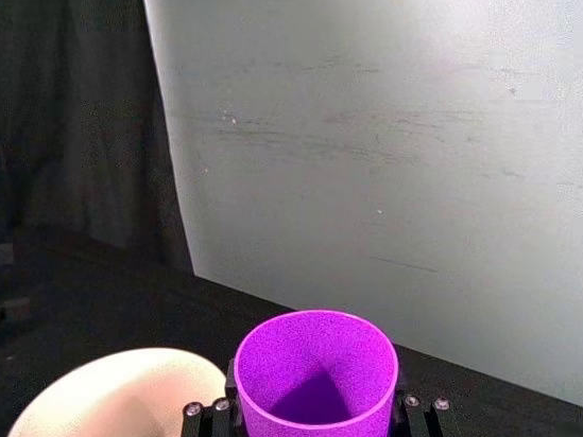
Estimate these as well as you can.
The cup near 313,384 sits 163 mm from the camera.
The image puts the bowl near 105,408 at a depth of 306 mm.
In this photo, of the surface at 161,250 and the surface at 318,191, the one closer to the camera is the surface at 318,191.
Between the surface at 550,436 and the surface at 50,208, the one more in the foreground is the surface at 550,436.
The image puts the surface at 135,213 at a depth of 926 mm.
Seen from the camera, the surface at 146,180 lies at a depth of 895 mm.
